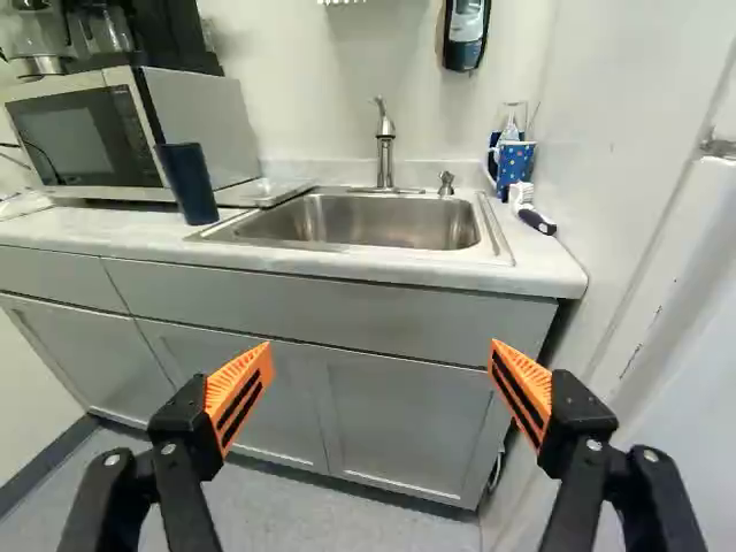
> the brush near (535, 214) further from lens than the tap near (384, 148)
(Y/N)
N
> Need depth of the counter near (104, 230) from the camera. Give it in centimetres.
62.9 cm
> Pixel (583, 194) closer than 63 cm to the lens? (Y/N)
Y
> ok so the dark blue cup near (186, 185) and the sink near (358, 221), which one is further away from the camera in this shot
The sink
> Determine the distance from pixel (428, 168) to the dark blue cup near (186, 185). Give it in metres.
0.692 m
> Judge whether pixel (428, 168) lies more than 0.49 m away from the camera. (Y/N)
Y
